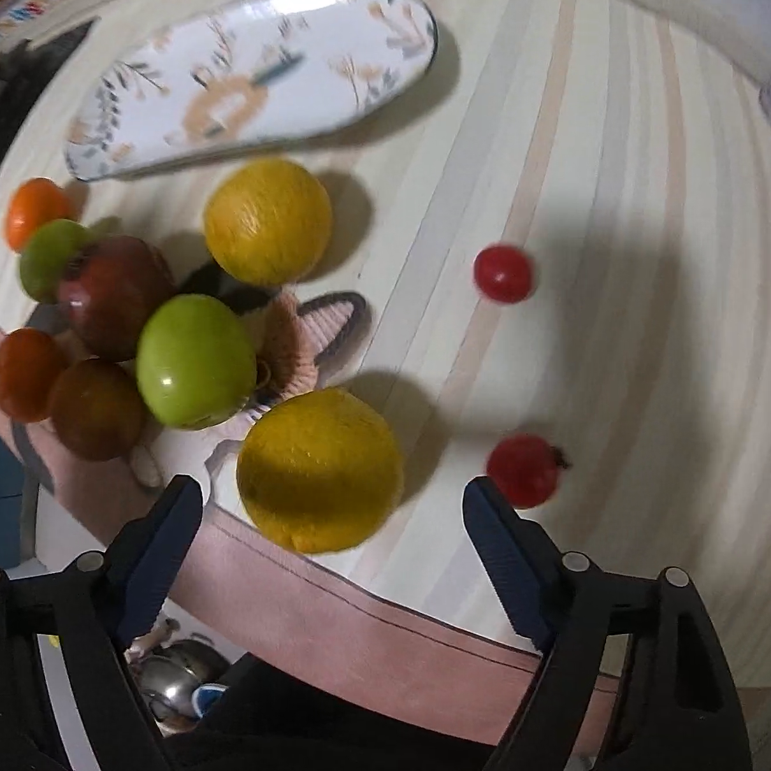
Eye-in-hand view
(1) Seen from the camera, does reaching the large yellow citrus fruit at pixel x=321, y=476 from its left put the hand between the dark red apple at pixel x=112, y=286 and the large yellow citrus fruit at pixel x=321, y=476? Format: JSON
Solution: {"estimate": "yes"}
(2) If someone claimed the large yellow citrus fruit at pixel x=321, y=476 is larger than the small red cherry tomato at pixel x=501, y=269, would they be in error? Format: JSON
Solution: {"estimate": "no"}
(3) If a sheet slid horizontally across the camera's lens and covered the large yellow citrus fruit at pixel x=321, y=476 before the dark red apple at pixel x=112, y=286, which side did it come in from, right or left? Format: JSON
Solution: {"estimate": "right"}
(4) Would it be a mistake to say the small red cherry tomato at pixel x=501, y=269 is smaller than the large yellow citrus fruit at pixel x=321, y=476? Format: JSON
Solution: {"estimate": "no"}
